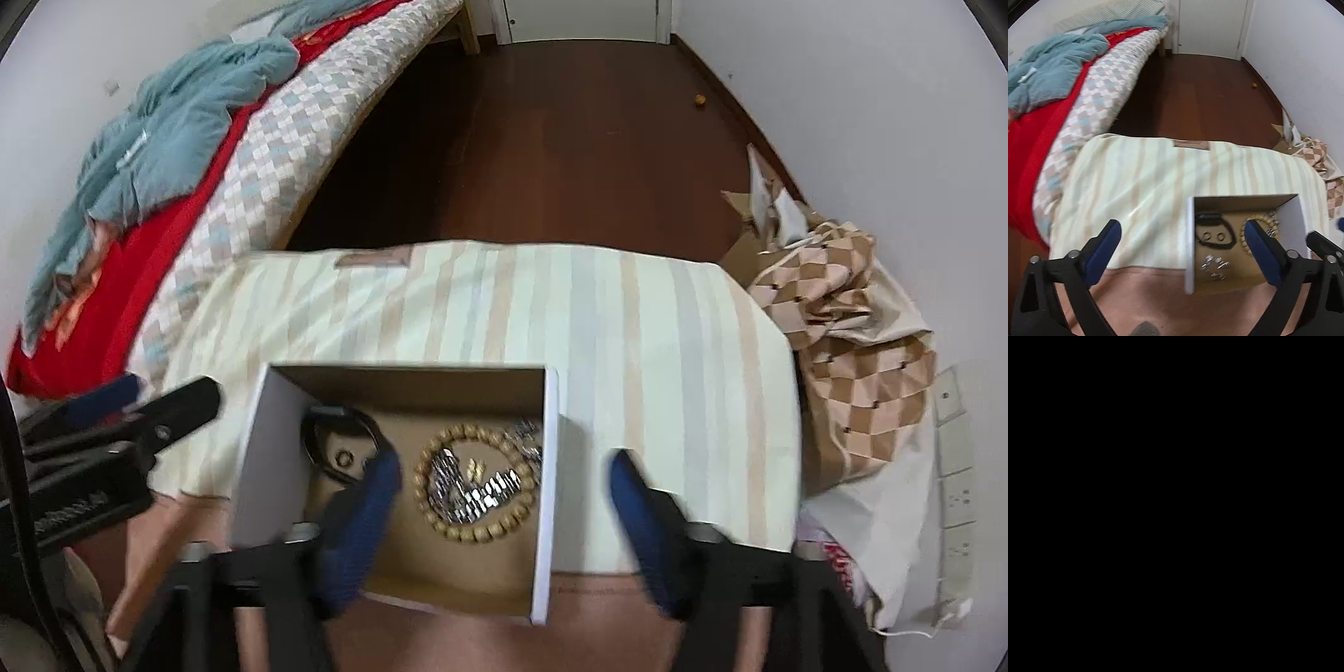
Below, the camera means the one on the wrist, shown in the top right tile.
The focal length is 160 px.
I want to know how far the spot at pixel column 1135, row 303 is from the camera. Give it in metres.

about 0.170 m

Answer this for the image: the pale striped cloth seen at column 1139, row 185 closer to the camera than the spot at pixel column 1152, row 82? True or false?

true

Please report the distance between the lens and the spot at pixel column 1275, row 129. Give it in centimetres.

about 74.1 cm

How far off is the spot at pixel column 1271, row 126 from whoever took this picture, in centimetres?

about 102.1 cm

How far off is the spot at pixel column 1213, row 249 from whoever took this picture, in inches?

about 8.6 in

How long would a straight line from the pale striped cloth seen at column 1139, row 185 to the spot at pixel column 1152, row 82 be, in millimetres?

about 1293 mm

